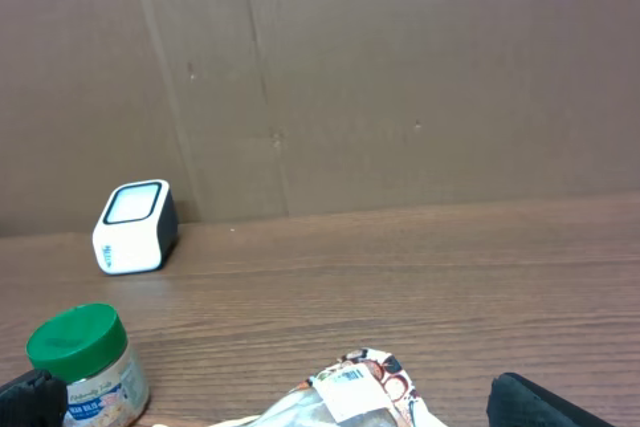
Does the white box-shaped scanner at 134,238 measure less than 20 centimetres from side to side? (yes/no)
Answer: yes
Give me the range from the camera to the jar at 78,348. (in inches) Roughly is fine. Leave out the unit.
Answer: 12
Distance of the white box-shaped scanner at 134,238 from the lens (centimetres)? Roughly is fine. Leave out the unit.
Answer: 55
